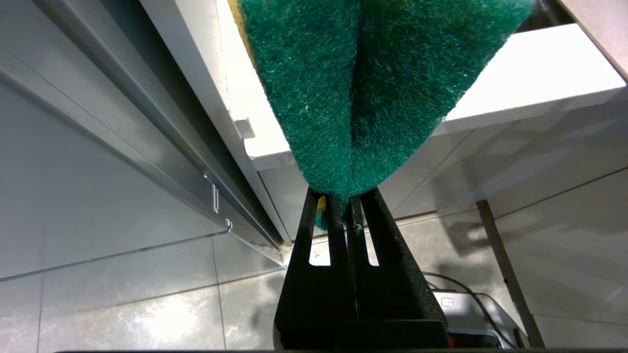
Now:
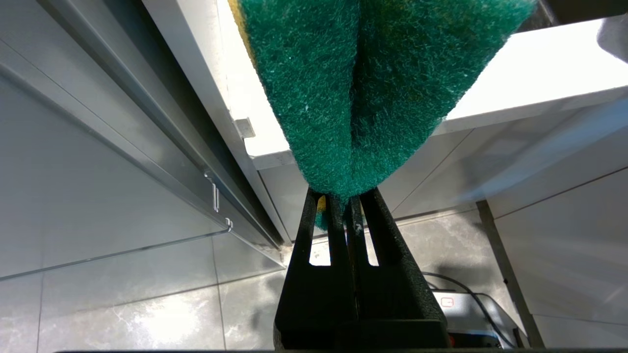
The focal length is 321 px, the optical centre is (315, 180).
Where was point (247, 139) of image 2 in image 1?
[247, 140]
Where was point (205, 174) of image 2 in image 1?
[204, 175]
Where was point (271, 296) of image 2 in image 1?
[271, 296]
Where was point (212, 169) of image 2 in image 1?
[211, 170]
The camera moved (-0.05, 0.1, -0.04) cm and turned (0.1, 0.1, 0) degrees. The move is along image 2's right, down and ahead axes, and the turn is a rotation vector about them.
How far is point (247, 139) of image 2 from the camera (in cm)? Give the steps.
In image 1: (247, 140)
Lens distortion: small
With the camera's turn undone = (247, 140) rotated by (-0.1, -0.1, 0) degrees = (246, 141)
Parallax in y = 141 - 139 = 2 px, too small to triangulate
Depth by eye ≈ 36.9 cm
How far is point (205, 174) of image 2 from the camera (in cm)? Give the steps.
In image 1: (204, 175)
Lens distortion: small
With the camera's turn undone = (204, 175) rotated by (-0.1, -0.1, 0) degrees = (203, 176)
Parallax in x = 203 - 205 = -2 px, too small to triangulate
Depth by eye ≈ 35.6 cm
